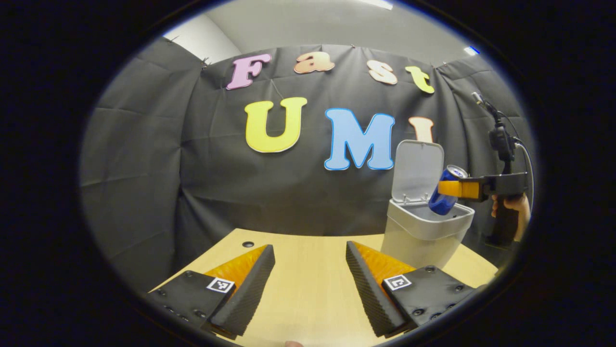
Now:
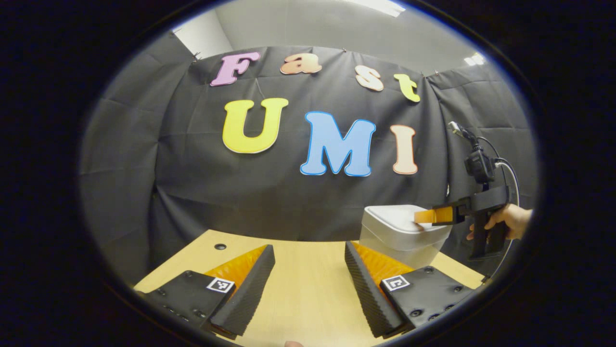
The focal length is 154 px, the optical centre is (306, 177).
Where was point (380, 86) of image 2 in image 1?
[394, 80]
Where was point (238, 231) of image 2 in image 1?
[266, 228]
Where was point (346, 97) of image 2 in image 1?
[362, 92]
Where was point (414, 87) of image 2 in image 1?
[426, 79]
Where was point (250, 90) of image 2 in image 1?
[268, 91]
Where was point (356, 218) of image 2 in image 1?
[382, 210]
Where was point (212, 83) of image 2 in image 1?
[228, 86]
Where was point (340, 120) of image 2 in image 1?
[359, 115]
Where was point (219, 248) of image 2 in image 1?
[247, 246]
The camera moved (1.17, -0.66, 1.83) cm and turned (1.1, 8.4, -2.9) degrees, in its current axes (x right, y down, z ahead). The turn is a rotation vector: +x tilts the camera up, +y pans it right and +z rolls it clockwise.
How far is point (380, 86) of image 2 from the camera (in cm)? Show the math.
Match in image 1: (394, 80)
Lens distortion: too large to triangulate
Estimated depth ≈ 71.0 cm
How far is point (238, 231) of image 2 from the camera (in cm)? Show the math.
Match in image 1: (266, 228)
Lens distortion: too large to triangulate
Estimated depth ≈ 69.9 cm
